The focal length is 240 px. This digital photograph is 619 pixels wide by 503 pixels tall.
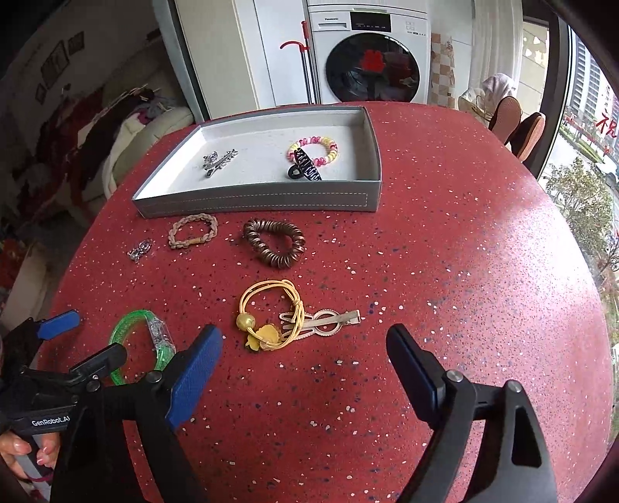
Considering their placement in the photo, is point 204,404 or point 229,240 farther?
point 229,240

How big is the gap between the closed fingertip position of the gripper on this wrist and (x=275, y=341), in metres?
0.03

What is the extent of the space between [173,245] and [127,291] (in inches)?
2.90

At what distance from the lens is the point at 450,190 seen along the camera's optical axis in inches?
8.75

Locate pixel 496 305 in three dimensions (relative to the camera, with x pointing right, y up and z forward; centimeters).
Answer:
(15.6, -3.3, 14.3)

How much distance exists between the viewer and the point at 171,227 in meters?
0.24

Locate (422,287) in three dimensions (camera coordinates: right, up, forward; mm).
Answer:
(91, -18, 164)

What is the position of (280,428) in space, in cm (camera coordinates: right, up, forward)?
(-1.4, -10.3, 12.3)

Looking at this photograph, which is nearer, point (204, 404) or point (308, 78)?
point (204, 404)

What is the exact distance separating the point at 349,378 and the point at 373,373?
0.02m

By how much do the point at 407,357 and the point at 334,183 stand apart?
151mm

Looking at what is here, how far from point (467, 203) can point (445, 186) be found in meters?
0.04

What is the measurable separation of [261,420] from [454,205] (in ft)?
0.85

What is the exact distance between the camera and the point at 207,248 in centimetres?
21.5

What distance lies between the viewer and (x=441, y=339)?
0.459ft

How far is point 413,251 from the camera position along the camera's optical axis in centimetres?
18.4

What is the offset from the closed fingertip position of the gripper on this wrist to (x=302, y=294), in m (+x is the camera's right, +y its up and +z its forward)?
(-0.001, 0.014, 0.047)

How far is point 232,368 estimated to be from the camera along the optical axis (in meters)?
0.15

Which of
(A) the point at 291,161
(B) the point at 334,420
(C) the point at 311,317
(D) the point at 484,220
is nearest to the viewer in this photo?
(B) the point at 334,420

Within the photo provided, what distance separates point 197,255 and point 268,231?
7.2cm

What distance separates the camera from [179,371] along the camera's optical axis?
7.3cm

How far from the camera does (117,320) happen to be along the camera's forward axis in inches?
7.18

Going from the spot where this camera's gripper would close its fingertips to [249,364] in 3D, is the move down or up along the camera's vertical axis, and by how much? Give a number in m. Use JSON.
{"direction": "down", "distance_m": 0.032}

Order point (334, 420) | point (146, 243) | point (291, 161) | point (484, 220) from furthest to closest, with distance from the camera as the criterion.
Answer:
point (291, 161)
point (146, 243)
point (484, 220)
point (334, 420)

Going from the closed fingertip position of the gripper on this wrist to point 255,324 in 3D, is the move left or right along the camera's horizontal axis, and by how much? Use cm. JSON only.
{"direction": "left", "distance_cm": 3.5}

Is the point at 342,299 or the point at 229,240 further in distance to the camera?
the point at 229,240

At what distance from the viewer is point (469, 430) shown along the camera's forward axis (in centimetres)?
4.1
